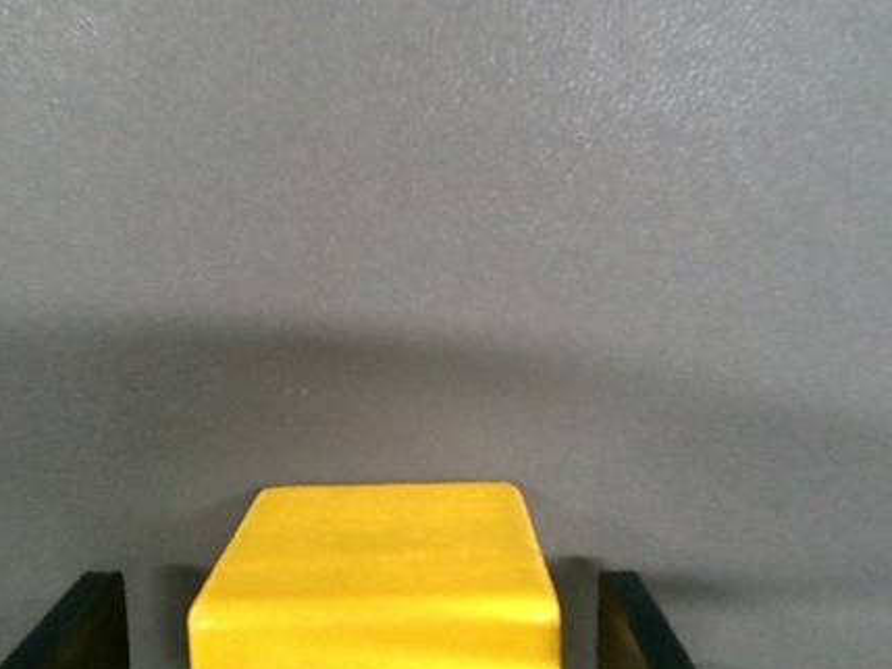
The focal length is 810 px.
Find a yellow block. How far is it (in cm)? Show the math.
Position in the image: (377, 624)
Endpoints: (192, 647), (558, 647)
Apparent span = 558 − 192 = 366 px
True span ≈ 4.9 cm
Depth = focal length × true span ÷ apparent span = 810 × 4.9 ÷ 366 = 10.8 cm
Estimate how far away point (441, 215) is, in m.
0.150
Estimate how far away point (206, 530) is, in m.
0.156
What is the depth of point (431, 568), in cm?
11.7
